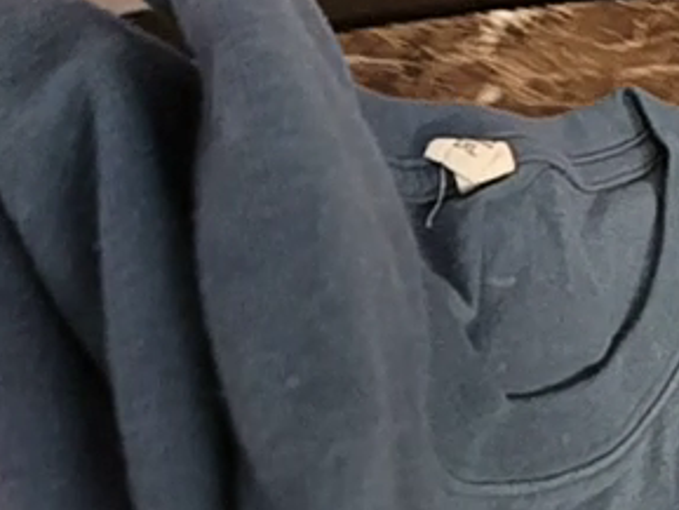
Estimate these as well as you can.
> For this image, determine the depth of the bunched navy cloth at (285, 473). Answer in inches. Return JSON.
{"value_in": 3.6}
> Depth of point (88, 494) from the viewer? Answer in inches. Return JSON.
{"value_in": 3.8}
> Say which is more distant from the camera: point (541, 445) or point (355, 475). Return JSON.
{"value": "point (541, 445)"}
> Give the depth of point (311, 365) relative to the camera. Answer in inches. Return JSON.
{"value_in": 3.7}
> What is the distance between the camera and point (285, 445)? Answer in inches. Return JSON.
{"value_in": 3.7}
> Who is nearer to the camera, point (156, 440) or point (567, 142)? Return JSON.
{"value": "point (156, 440)"}
> Q: distance between the bunched navy cloth at (285, 473) and point (355, 475)? Answer in inches. Return JSON.
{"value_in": 0.3}
